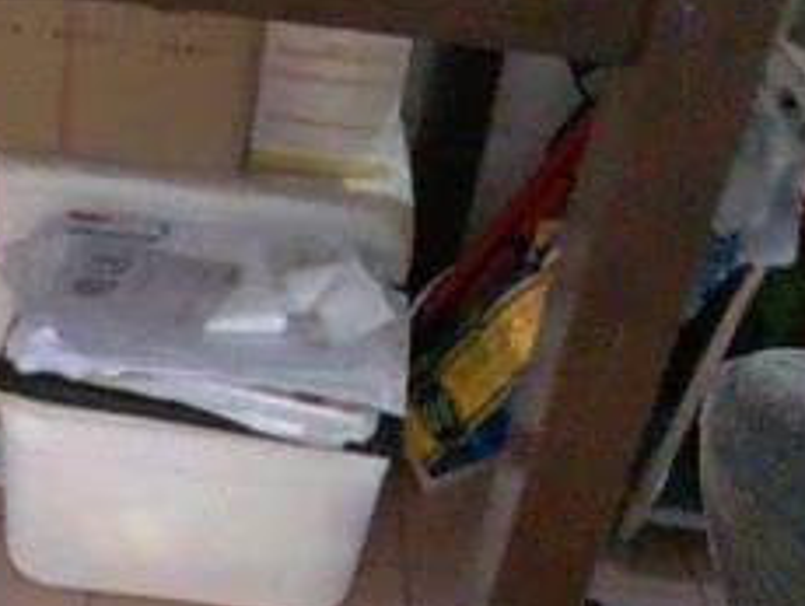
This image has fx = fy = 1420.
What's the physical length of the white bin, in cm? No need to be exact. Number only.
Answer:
29
